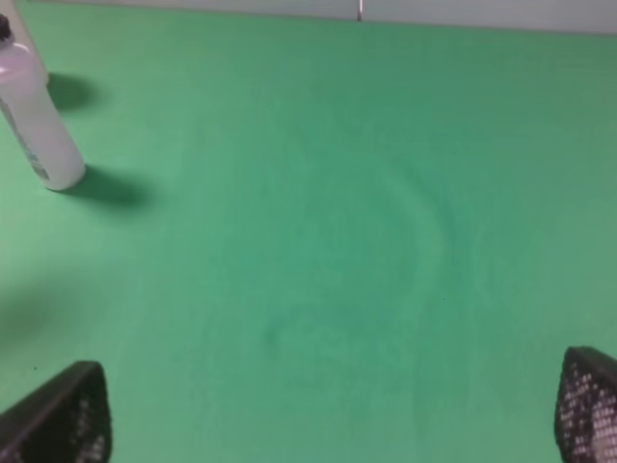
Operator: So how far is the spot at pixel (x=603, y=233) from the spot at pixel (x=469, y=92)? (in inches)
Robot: Approx. 8.0 inches
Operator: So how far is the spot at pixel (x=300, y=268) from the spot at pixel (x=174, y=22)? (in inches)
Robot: Approx. 15.9 inches
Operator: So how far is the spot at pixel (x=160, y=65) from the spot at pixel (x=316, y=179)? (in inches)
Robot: Approx. 9.9 inches
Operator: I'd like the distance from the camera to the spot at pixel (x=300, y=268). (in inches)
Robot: Approx. 17.6 inches
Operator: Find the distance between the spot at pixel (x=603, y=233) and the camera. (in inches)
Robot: Approx. 18.1 inches
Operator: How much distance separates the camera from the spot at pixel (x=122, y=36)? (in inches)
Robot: Approx. 26.8 inches
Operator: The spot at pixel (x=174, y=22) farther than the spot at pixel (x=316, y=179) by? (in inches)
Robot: Approx. 7.3 inches
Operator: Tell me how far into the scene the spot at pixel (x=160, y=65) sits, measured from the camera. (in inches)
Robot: Approx. 25.2 inches
